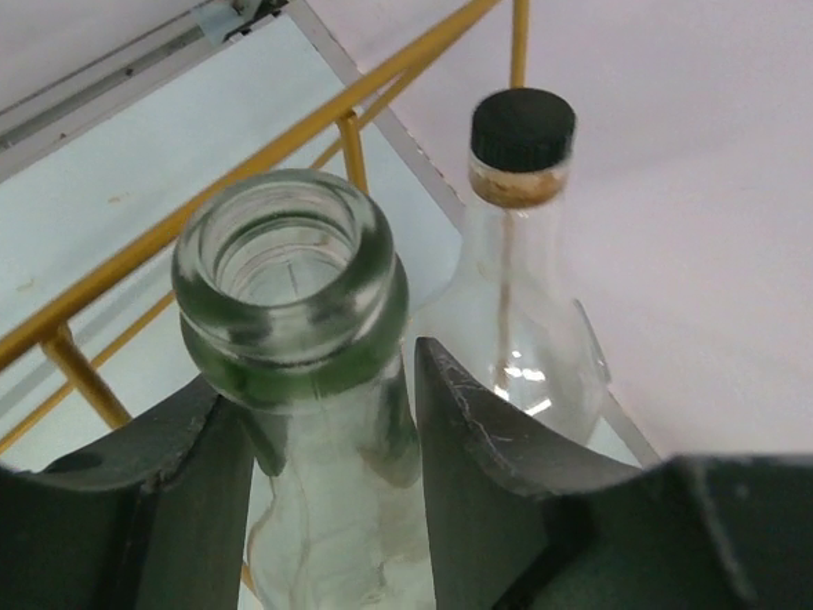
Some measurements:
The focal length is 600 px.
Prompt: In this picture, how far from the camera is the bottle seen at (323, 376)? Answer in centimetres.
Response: 9.2

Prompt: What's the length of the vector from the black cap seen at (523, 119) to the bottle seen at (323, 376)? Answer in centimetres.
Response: 10.6

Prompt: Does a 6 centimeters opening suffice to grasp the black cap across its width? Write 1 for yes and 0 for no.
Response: 1

